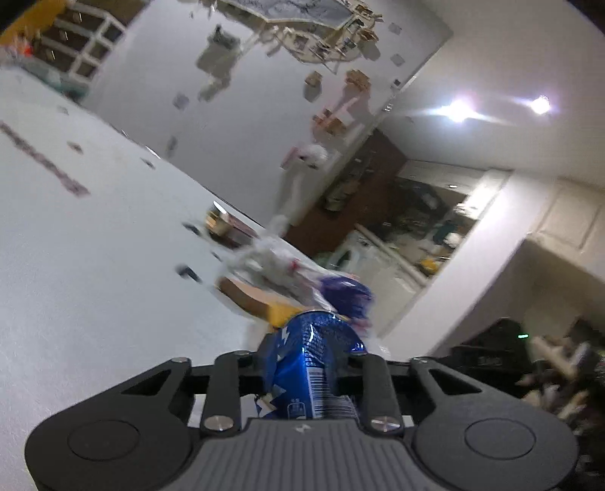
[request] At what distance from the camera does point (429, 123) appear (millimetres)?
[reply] 1987 millimetres
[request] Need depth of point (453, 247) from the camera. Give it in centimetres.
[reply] 183.5 centimetres
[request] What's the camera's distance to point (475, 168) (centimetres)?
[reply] 201.2 centimetres
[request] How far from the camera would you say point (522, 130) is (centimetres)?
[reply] 112.8 centimetres
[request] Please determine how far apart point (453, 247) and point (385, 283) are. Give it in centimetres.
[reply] 64.8 centimetres
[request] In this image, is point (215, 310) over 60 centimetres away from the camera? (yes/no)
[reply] no
